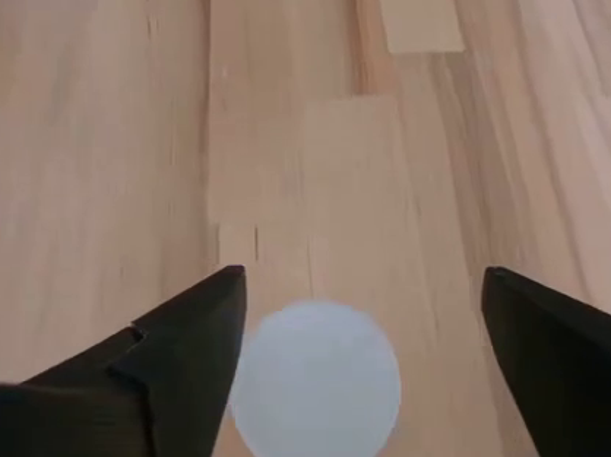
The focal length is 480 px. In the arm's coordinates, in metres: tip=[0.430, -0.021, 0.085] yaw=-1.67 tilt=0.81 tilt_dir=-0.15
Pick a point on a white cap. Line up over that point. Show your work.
White cap: pixel (316, 378)
Spot straight below the gripper: (359, 309)
Error right in the image ~ -0.011 m
Error up in the image ~ -0.018 m
Image right, in the arm's axes = (cos(yaw), sin(yaw)) = (cos(-1.67), sin(-1.67)) = (-0.099, -0.995)
Image up, in the arm's axes = (-sin(yaw), cos(yaw)) = (0.995, -0.099)
Move = error right * image right + error up * image up = -0.011 * (-0.099, -0.995) + (-0.018) * (0.995, -0.099) = (-0.017, 0.013) m
Goal = tip + move = (0.430, -0.021) + (-0.017, 0.013) = (0.413, -0.008) m
Distance to move = sqrt((-0.017)**2 + 0.013**2) = 0.021 m
Already lined up (within 0.02 m)? 0.021 >= 0.02, so no
